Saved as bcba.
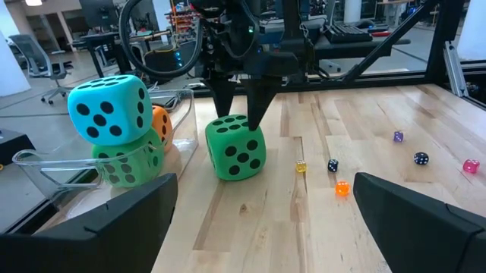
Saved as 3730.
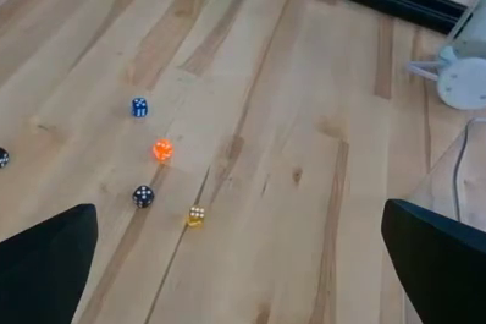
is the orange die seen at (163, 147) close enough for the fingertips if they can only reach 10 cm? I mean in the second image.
no
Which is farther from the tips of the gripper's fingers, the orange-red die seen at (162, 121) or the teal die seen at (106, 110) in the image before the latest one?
the orange-red die
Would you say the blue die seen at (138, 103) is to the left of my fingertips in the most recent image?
yes
